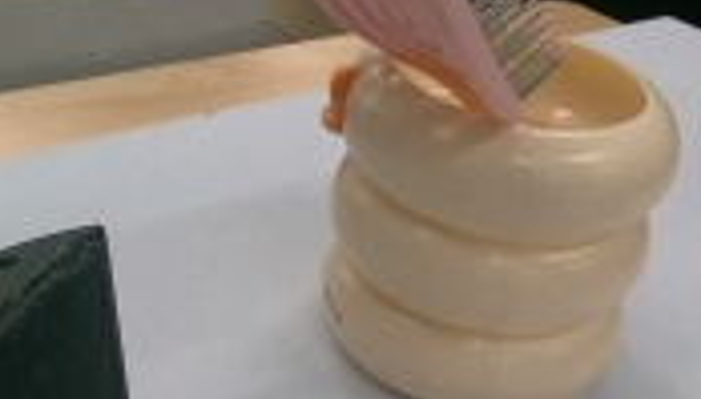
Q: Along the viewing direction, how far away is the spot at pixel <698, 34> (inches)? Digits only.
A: 24.4
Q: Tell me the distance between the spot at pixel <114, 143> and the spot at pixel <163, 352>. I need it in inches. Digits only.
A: 5.6
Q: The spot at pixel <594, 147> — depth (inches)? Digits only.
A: 9.0
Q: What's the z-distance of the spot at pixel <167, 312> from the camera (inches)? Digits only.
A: 12.1
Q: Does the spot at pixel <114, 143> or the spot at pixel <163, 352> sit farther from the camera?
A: spot at pixel <114, 143>
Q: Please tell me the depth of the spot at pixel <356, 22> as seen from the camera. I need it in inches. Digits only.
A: 9.7
